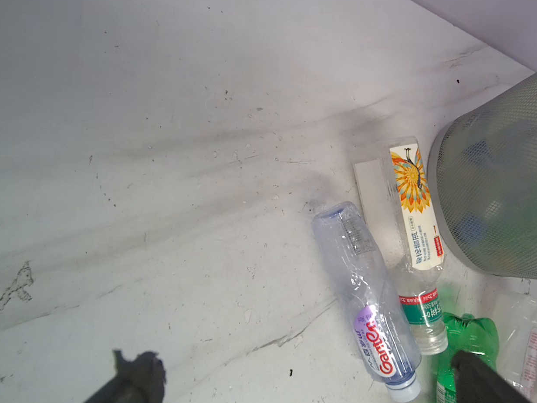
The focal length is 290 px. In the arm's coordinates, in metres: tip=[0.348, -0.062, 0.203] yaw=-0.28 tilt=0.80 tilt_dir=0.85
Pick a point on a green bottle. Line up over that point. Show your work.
Green bottle: at (473, 334)
Spot straight below the gripper: (227, 311)
Offset right in the image ≈ 0.248 m
Offset up in the image ≈ -0.027 m
Image right, in the arm's axes = (cos(yaw), sin(yaw)) = (cos(-0.28), sin(-0.28)) = (0.961, -0.276)
Image up, in the arm's axes = (-sin(yaw), cos(yaw)) = (0.276, 0.961)
Move = offset right × image right + offset up × image up = 0.248 × (0.961, -0.276) + (-0.027) × (0.276, 0.961) = (0.231, -0.094) m
Target = tip + move = (0.348, -0.062) + (0.231, -0.094) = (0.579, -0.156) m
Length of the move = √(0.231² + (-0.094)²) = 0.249 m
Lined up to begin with (within 0.02 m)? 0.249 ≥ 0.02, so no
